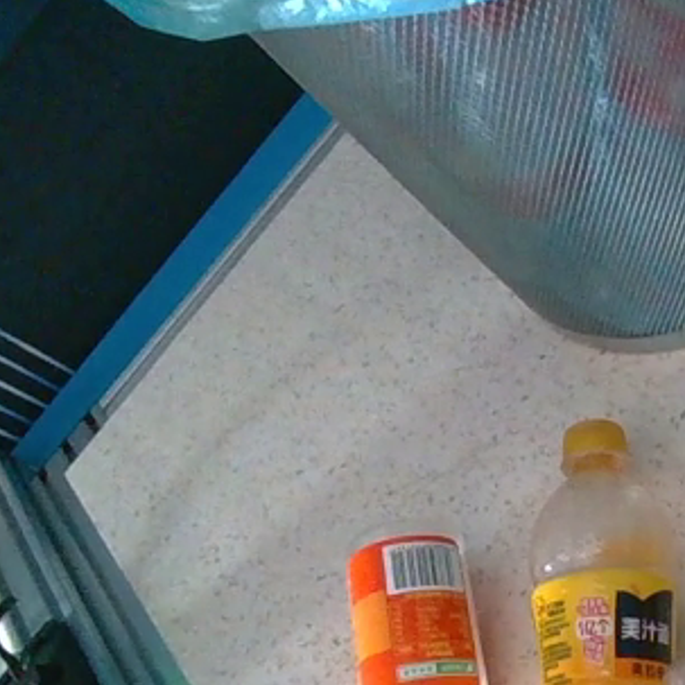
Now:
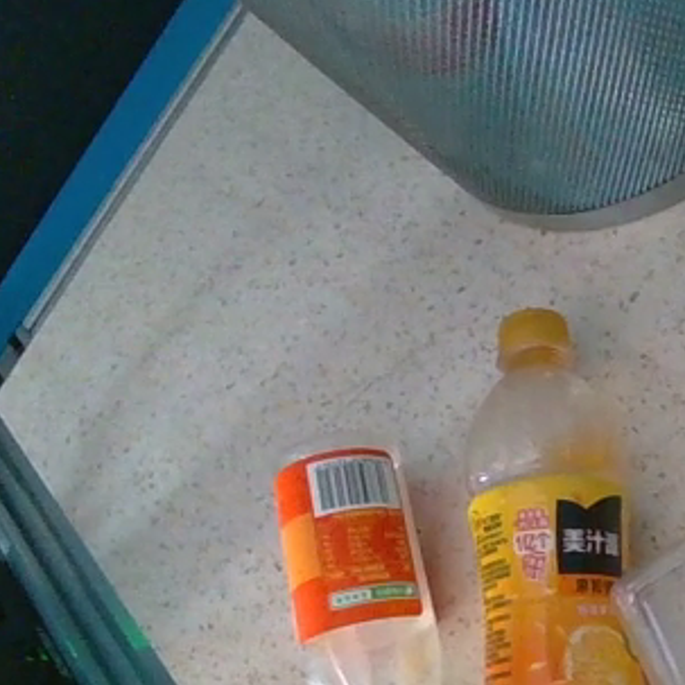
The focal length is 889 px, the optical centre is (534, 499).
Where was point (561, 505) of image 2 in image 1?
[621, 595]
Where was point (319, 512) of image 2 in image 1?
[392, 590]
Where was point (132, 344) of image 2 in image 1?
[206, 428]
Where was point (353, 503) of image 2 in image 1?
[423, 584]
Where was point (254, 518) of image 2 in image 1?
[315, 596]
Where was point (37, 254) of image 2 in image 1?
[118, 341]
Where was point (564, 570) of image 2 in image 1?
[621, 655]
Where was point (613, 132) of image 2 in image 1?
[676, 271]
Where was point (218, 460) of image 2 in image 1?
[283, 539]
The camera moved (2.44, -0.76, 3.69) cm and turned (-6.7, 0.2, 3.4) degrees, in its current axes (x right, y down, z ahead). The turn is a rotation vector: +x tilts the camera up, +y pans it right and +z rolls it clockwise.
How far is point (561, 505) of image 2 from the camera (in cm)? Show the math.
In image 1: (621, 595)
Lens distortion: small
Without the rotation = (621, 595) rotated by (6.7, -0.2, -3.4) degrees = (620, 486)
Disparity in x = 620 - 561 = 59 px
Pixels from centre = 620 - 534 = 86 px
Depth = (focal length · move right - pixels from centre · move ahead) / disparity = (889 · 2.44 - 86 · 3.69) / 59 = (2169.16 - 317.34) / 59 = 1851.82 / 59 = 31.4 cm
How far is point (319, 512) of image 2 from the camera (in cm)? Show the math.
In image 1: (392, 590)
Lens distortion: small
Without the rotation = (392, 590) rotated by (6.7, -0.2, -3.4) degrees = (392, 494)
Disparity in x = 392 - 319 = 73 px
Pixels from centre = 392 - 534 = -142 px
Depth = (focal length · move right - pixels from centre · move ahead) / disparity = (889 · 2.44 - (-142) · 3.69) / 73 = (2169.16 - (-523.98)) / 73 = 2693.14 / 73 = 36.9 cm
